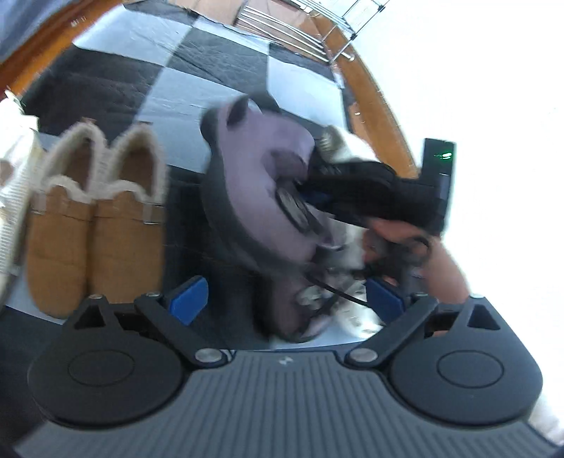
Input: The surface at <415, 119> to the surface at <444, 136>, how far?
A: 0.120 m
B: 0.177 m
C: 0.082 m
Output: A
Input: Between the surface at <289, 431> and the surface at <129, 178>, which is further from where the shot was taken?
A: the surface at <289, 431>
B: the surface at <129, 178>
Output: B
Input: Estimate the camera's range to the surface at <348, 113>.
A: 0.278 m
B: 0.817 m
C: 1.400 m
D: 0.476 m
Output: B
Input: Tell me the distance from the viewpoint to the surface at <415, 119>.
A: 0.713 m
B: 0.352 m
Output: A
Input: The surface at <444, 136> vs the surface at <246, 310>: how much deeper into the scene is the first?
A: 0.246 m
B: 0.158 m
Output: A
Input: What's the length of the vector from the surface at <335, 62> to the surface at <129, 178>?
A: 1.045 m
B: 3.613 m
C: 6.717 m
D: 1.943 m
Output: A
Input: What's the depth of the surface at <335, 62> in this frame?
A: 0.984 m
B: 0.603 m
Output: A
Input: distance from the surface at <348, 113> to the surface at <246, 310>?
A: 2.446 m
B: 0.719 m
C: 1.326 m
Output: B
